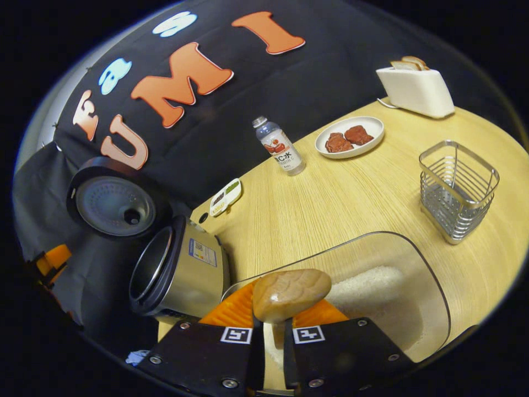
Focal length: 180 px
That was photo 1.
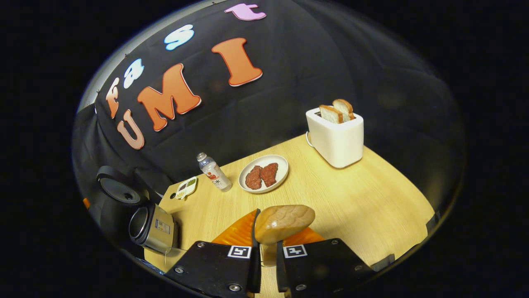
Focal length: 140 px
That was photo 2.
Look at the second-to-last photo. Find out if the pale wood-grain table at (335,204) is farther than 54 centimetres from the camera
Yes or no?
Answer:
No
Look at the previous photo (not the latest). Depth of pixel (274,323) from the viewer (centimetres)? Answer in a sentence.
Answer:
Pixel (274,323) is at a depth of 7.7 centimetres.
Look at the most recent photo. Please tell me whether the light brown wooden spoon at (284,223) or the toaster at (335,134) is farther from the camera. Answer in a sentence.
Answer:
Depth comparison of the light brown wooden spoon at (284,223) and the toaster at (335,134): the farther is the toaster.
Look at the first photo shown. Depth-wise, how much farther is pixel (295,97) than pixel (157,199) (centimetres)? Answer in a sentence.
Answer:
Pixel (295,97) sits deeper in the scene than pixel (157,199), by 22.9 centimetres.
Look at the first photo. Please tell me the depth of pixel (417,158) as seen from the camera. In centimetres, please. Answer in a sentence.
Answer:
The depth of pixel (417,158) is 23.4 centimetres.
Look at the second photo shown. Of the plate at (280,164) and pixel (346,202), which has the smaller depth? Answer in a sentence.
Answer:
Looking at the plate at (280,164) and pixel (346,202), the camera sits closer to pixel (346,202).
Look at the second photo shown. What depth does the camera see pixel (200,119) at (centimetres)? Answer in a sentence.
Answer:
The depth of pixel (200,119) is 58.9 centimetres.
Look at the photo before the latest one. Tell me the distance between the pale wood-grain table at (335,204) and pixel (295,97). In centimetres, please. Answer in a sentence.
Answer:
The Euclidean distance from the pale wood-grain table at (335,204) to pixel (295,97) measures 48.7 centimetres.
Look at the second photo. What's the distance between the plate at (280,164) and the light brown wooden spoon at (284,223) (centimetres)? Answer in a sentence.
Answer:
A string stretched from the plate at (280,164) to the light brown wooden spoon at (284,223) would measure 43.8 centimetres.
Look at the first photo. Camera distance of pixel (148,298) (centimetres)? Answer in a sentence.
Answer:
The distance between the camera and pixel (148,298) comes out to 18.3 centimetres.
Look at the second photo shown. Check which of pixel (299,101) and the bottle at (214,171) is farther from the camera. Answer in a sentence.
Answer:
From the camera's viewpoint, the farther of pixel (299,101) and the bottle at (214,171) is pixel (299,101).
